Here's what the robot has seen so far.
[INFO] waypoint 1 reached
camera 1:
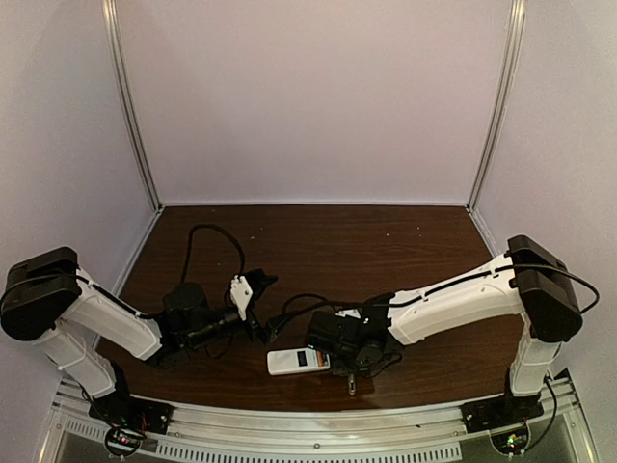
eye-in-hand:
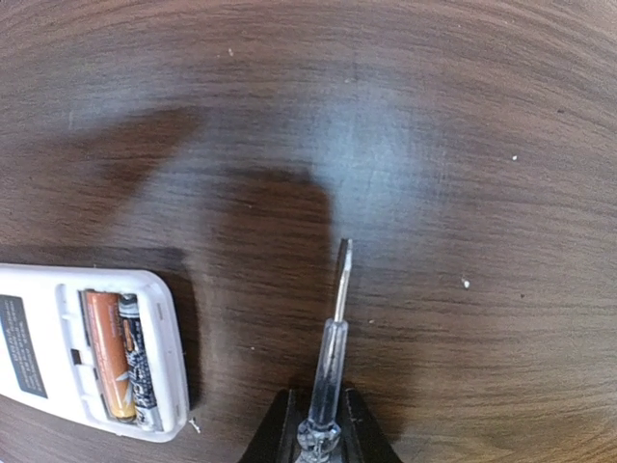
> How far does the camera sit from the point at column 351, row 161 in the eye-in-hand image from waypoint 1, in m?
0.088
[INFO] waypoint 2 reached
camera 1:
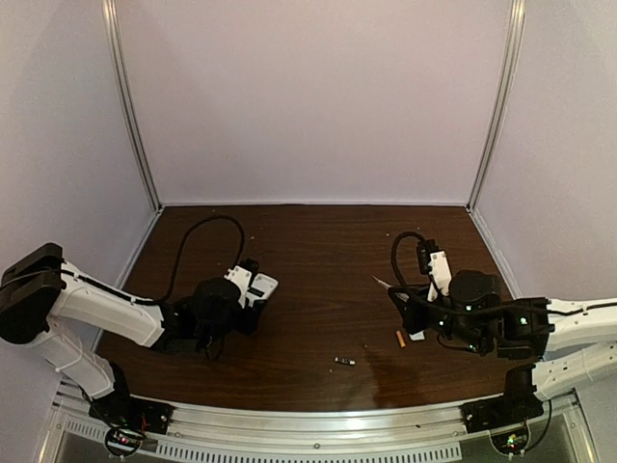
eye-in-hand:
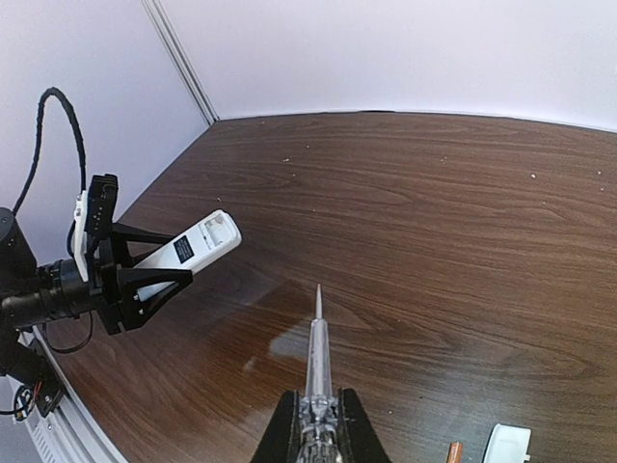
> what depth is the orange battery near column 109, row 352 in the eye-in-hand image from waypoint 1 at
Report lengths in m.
0.078
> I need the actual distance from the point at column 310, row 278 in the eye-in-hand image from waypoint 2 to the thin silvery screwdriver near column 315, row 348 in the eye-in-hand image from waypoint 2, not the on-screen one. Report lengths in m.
0.279
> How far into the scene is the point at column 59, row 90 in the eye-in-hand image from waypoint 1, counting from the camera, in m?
0.086
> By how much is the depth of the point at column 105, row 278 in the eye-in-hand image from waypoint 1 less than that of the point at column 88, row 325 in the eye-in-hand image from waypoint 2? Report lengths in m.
0.370
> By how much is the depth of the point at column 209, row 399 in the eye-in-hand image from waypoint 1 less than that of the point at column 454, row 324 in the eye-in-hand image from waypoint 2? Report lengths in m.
0.196
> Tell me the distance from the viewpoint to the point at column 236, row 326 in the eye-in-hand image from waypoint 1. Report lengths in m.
0.092
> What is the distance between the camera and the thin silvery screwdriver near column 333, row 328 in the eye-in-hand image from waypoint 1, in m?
0.091
